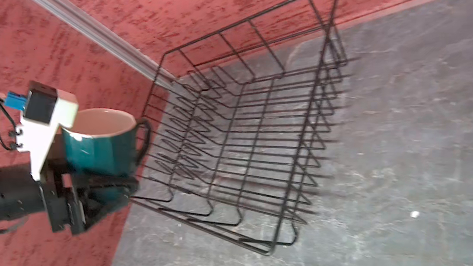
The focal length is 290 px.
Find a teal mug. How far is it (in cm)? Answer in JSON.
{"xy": [100, 139], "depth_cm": 31.9}
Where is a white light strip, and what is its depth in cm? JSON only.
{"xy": [126, 49], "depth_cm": 81.3}
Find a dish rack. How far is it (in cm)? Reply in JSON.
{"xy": [241, 116], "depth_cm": 59.7}
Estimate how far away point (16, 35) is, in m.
0.662
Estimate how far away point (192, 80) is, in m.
0.800
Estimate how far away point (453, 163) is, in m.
0.319
